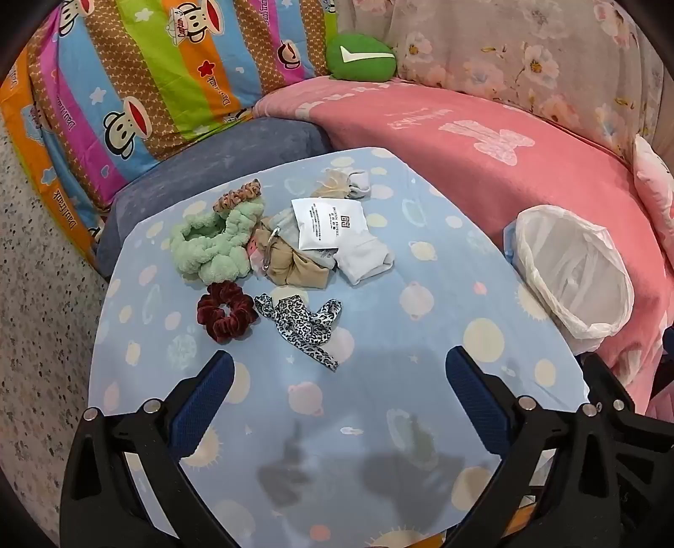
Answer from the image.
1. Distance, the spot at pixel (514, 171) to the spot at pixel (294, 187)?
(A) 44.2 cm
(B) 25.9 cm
(A) 44.2 cm
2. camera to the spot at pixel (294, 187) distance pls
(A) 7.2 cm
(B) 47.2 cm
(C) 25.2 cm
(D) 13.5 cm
(B) 47.2 cm
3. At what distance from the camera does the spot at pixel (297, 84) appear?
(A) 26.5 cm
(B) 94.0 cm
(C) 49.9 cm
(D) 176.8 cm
(B) 94.0 cm
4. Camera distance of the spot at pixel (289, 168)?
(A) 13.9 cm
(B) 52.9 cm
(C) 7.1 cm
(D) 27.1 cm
(B) 52.9 cm
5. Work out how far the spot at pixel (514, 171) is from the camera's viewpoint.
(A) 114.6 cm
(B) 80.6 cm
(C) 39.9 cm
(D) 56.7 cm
(C) 39.9 cm
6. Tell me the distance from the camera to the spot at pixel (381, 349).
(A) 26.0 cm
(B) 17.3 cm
(A) 26.0 cm
